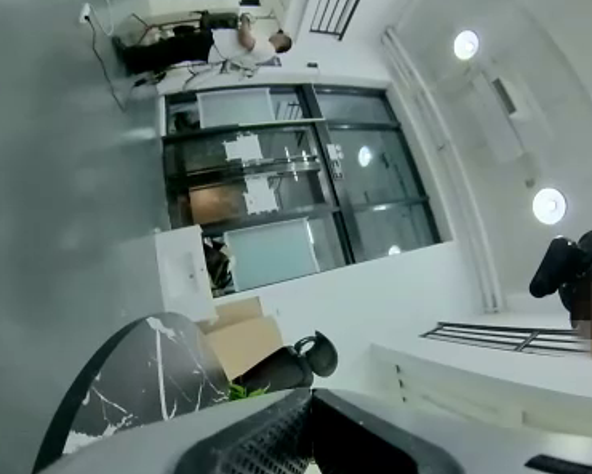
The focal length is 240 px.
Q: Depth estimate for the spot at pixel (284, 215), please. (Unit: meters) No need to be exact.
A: roughly 3.62 m
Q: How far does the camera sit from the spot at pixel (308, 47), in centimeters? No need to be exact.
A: roughly 427 cm
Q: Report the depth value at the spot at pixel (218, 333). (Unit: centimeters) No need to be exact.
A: roughly 245 cm
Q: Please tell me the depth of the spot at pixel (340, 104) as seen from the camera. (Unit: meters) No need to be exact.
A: roughly 4.58 m
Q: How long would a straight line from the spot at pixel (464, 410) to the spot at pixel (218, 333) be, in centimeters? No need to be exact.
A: roughly 281 cm
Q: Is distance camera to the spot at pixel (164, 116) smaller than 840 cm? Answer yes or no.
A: yes
